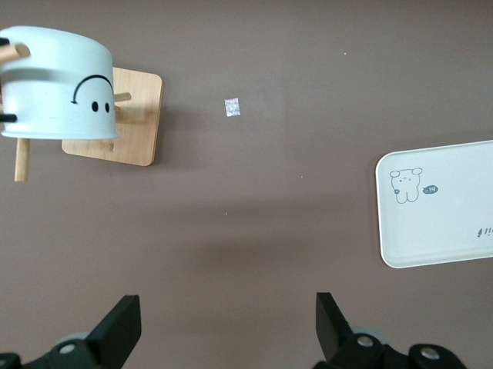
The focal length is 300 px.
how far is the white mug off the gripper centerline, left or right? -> Left by 143 mm
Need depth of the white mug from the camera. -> Around 237 mm
